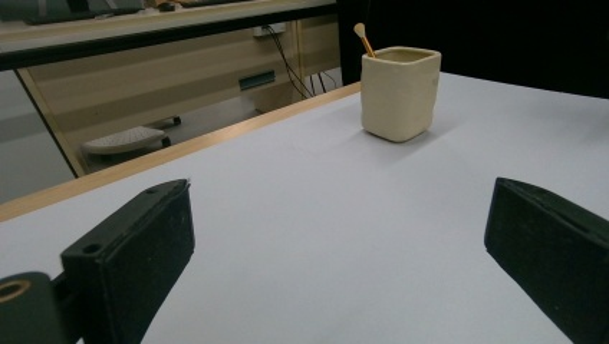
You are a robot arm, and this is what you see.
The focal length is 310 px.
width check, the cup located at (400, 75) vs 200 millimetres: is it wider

Nope

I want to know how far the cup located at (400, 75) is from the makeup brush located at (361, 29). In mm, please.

Approx. 82 millimetres

